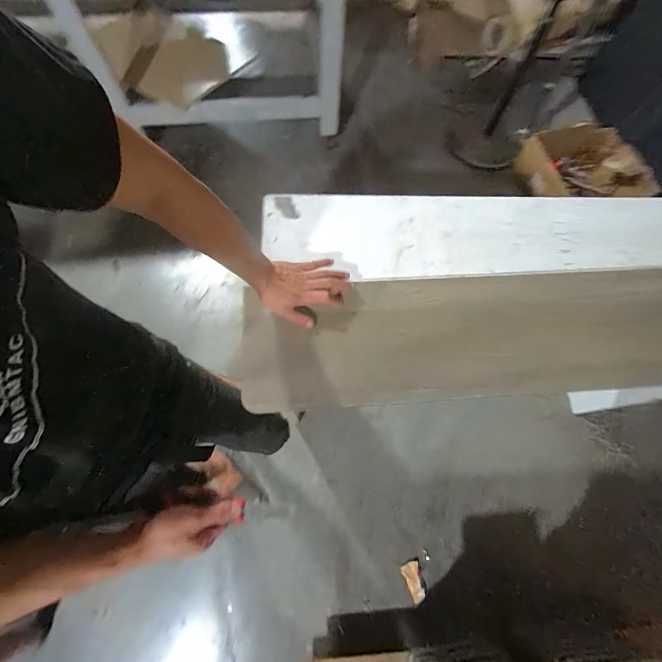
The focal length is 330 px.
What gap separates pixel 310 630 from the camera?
3.696ft

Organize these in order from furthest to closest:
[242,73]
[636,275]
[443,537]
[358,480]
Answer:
[242,73]
[358,480]
[443,537]
[636,275]

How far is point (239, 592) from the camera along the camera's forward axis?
122.6 centimetres

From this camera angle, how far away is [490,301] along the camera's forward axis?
0.66 m

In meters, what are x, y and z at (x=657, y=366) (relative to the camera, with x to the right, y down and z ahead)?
(0.594, 0.064, 0.605)

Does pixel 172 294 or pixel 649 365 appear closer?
pixel 649 365

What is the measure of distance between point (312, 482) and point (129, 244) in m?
1.28

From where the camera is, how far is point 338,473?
4.445 feet

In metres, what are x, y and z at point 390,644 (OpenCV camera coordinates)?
(0.188, 0.988, 1.049)

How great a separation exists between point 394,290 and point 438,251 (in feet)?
0.50

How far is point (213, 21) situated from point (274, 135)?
39.07 inches

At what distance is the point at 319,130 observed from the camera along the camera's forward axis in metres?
1.77

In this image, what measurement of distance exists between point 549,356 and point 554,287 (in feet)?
0.48

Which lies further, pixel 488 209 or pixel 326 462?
pixel 326 462

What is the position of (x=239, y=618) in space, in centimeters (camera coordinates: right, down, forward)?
(-32.5, 101.7, 117.9)

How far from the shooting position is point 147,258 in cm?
147.0

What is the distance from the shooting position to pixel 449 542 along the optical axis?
117.1cm

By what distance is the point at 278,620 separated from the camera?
1.16m

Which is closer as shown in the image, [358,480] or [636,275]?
[636,275]

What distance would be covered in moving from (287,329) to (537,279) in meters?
0.51

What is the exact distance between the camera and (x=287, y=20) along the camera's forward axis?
1.88 metres

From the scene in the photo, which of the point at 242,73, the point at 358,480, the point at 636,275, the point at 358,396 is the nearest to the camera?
the point at 358,396

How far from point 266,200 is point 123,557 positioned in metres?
0.65
